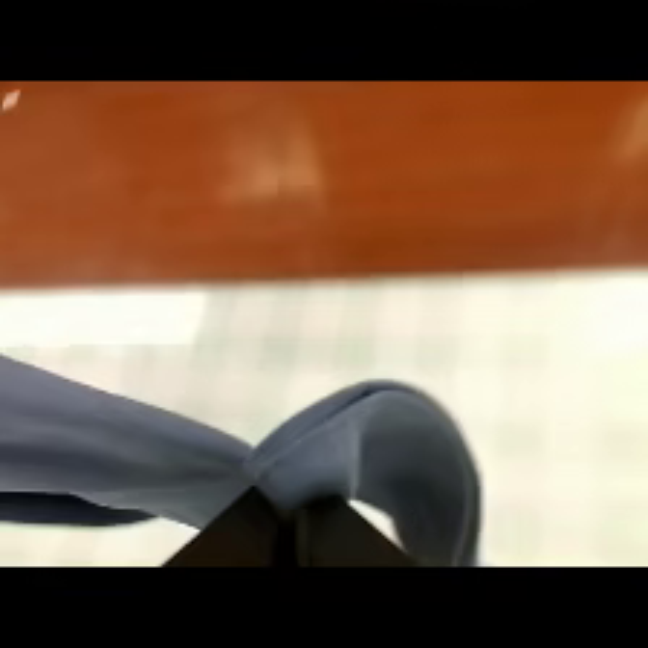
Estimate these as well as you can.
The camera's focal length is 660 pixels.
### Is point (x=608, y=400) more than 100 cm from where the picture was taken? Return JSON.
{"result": false}

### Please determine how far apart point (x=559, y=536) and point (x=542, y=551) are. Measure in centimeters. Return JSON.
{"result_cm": 1.7}

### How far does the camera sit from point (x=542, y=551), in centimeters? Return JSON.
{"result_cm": 50.4}

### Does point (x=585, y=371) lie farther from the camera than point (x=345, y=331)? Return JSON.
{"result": false}

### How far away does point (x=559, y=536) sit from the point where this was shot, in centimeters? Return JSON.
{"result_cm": 50.5}

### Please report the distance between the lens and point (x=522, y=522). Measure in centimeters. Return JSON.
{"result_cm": 51.6}

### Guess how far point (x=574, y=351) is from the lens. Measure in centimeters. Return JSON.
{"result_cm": 56.0}

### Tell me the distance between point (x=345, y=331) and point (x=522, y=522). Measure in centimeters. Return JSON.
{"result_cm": 23.3}

